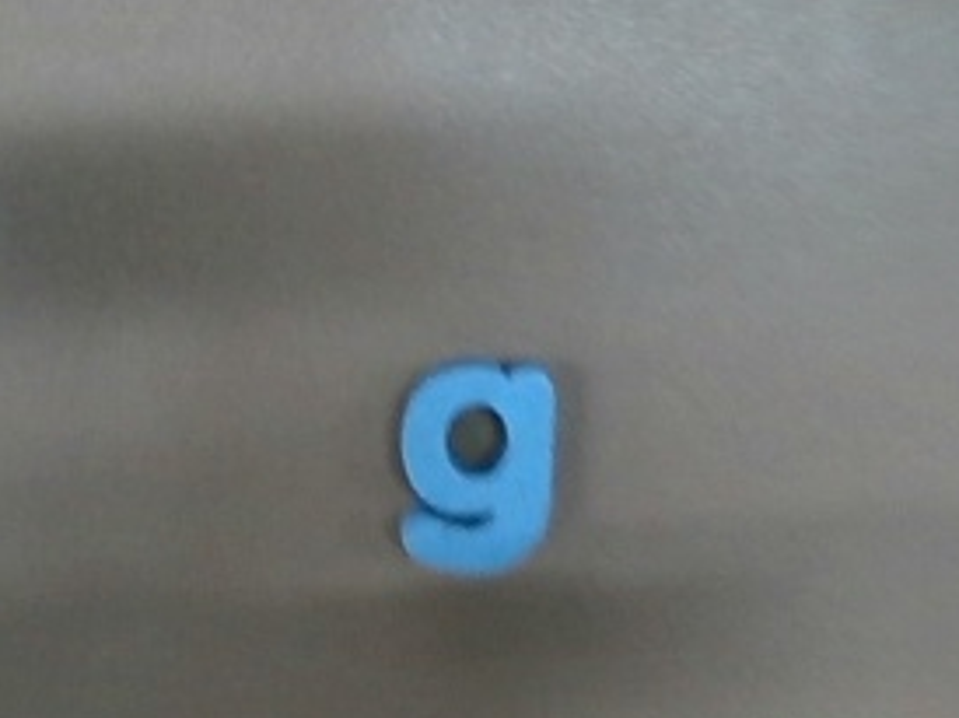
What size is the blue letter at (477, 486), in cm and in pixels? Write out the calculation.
Physical span ≈ 3.4 cm
Opposite edges: (477, 362), (477, 572)
Span in pixels = 572 - 362 = 210 px
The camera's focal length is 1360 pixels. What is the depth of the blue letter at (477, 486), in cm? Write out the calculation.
Depth = focal length × physical span / span in pixels = 1360 × 3.4 / 210 = 22.0 cm
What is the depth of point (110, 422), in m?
0.219
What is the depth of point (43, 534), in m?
0.221
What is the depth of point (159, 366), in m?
0.218
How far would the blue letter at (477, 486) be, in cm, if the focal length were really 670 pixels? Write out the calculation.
Depth = focal length × physical span / span in pixels = 670 × 3.4 / 210 = 10.8 cm
